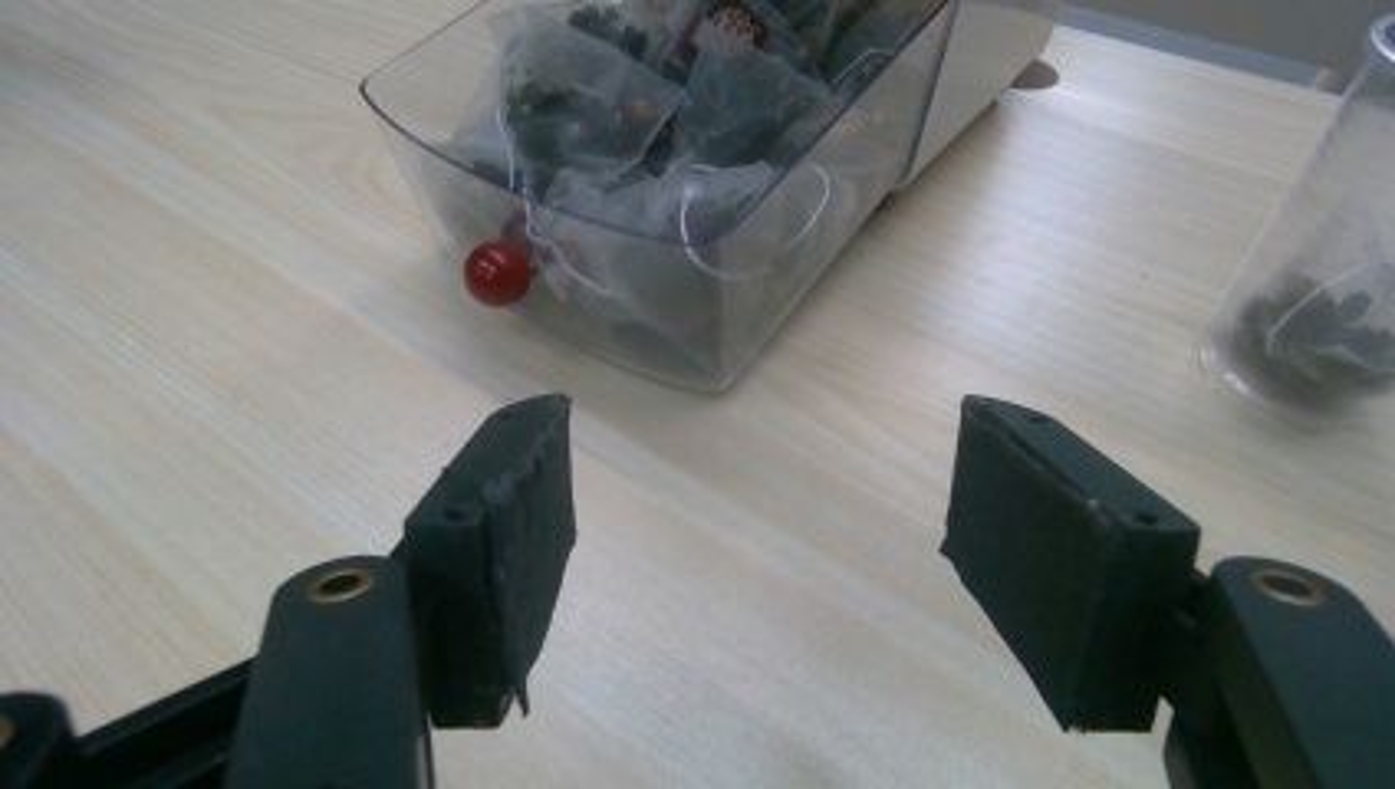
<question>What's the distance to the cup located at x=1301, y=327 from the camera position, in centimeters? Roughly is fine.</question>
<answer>19cm</answer>
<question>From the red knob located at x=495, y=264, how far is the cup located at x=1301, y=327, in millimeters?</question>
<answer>217mm</answer>
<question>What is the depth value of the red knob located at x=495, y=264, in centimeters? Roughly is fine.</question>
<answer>18cm</answer>
